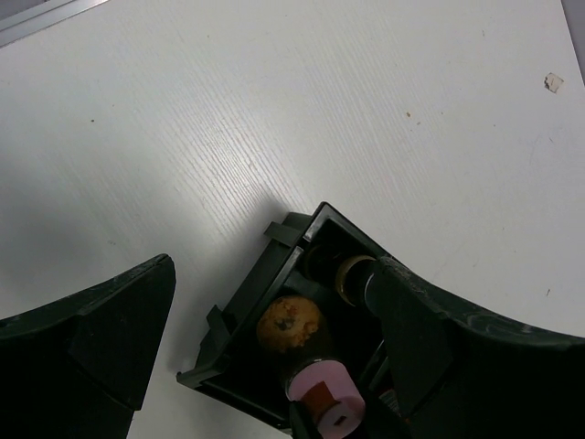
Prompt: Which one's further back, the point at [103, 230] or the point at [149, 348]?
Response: the point at [103, 230]

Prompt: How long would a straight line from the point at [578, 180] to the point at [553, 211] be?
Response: about 5.8 centimeters

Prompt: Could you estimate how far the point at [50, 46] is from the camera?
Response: about 26.1 centimeters

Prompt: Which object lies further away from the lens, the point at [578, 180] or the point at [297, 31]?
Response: the point at [578, 180]

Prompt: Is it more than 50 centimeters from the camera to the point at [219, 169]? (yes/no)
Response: no

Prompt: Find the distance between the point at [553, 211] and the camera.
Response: about 45.6 centimeters

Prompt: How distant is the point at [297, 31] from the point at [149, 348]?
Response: about 29.8 centimeters

